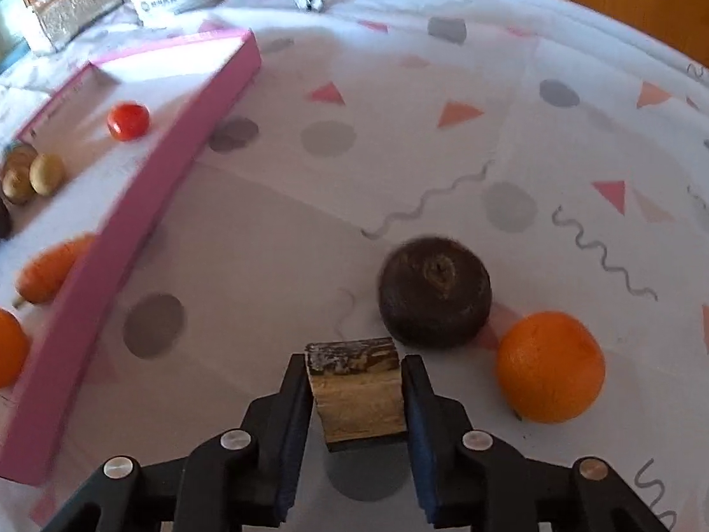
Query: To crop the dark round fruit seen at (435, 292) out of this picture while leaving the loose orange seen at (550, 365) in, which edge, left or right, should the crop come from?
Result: left
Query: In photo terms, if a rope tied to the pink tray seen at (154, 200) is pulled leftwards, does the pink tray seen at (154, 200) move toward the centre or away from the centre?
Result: away from the centre
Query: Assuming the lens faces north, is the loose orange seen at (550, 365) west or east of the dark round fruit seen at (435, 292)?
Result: east
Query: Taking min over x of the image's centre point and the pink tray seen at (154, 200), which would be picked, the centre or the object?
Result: the object
